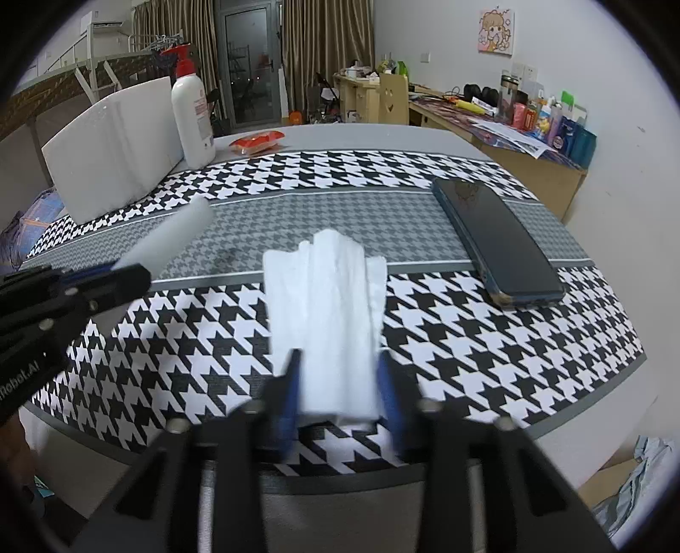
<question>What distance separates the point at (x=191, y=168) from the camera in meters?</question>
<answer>0.303</answer>
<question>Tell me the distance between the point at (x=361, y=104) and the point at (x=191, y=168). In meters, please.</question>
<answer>1.741</answer>
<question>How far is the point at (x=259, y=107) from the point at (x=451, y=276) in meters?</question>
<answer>4.049</answer>
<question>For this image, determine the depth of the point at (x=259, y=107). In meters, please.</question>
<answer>2.975</answer>
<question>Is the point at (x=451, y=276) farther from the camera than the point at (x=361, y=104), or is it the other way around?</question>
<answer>point at (x=361, y=104)</answer>
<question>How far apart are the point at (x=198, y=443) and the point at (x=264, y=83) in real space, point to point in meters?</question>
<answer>4.089</answer>
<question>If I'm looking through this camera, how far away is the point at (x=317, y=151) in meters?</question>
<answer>0.325</answer>
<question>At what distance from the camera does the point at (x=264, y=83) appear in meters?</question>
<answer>2.699</answer>
